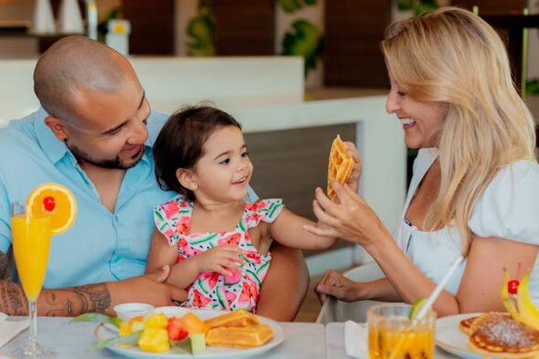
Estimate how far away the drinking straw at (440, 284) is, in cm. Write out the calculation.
Edges: (461, 256), (417, 319)
Physical span: about 9.6 cm
Span in the image = sqrt((461 - 417)^2 + (319 - 256)^2) = 77 px
Focal length: about 1440 px
Distance = focal length * physical span / span in the image = 1440 * 9.6 / 77 = 179.5 cm
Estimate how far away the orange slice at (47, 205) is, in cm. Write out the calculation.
Edges: (25, 207), (77, 207)
Physical span: about 7.2 cm
Span in the image = 77 - 25 = 52 px
Distance = focal length * physical span / span in the image = 1440 * 7.2 / 52 = 199.4 cm
